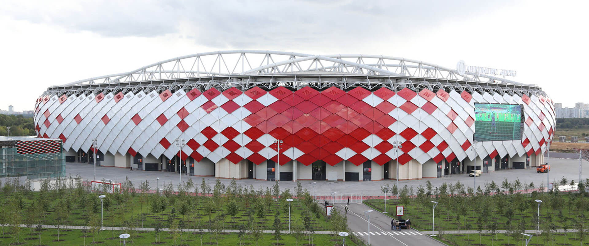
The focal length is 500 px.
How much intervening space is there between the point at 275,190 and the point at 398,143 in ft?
53.8

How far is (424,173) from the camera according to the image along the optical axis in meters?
67.3

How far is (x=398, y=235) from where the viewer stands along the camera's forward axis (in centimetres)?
3362

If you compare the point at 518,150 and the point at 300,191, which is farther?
the point at 518,150

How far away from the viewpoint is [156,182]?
60.6 m

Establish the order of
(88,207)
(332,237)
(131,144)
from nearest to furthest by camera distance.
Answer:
(332,237) → (88,207) → (131,144)

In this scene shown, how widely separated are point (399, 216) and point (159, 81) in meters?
48.5

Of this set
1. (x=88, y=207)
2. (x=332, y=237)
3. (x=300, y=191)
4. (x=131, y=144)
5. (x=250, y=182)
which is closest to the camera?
(x=332, y=237)

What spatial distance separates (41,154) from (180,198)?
87.6 ft

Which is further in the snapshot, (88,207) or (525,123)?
(525,123)

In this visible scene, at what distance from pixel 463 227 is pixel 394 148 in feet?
76.7

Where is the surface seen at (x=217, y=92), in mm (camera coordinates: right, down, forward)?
(-10223, -4118, 66188)

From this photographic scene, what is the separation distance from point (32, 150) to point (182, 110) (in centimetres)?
1902

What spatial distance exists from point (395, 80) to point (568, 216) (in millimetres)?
30586

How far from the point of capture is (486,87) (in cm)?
7506

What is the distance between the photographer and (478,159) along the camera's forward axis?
73.8 metres

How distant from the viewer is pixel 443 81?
7038 cm

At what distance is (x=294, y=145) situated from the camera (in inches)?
2438

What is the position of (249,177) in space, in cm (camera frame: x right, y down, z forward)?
(-596, 722, 6612)

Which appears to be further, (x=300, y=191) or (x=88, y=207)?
(x=300, y=191)

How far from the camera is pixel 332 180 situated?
206ft

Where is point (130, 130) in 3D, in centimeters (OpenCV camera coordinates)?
(-2471, 109, 7481)

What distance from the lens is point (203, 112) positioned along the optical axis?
66188mm
